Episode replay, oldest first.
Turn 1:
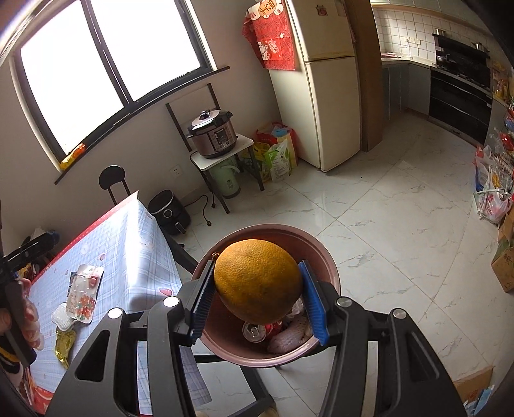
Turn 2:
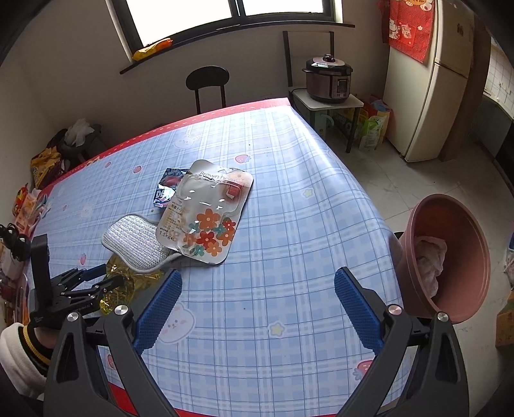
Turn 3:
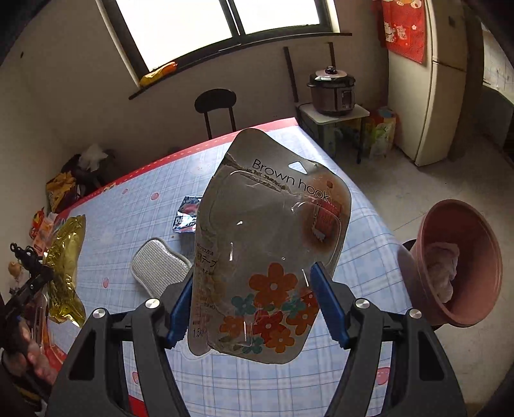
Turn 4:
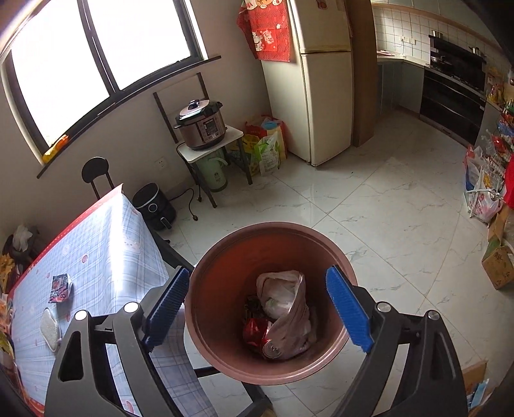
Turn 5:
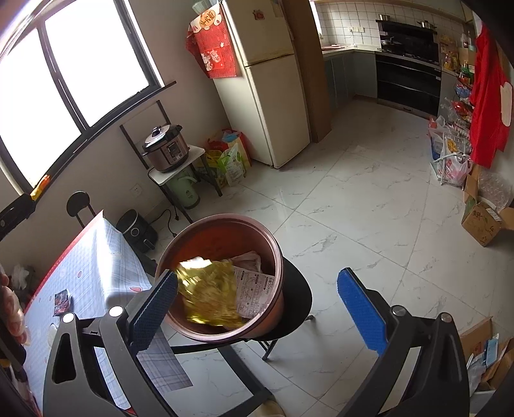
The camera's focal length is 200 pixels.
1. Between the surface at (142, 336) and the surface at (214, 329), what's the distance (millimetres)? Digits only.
328
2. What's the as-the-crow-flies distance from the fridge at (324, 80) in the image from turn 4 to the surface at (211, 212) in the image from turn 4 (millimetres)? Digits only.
1186
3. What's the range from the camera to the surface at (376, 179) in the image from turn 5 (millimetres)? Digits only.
1256
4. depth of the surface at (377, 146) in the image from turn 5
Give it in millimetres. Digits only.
1492
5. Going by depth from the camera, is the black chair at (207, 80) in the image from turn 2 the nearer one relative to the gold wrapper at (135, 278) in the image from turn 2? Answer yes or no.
No.
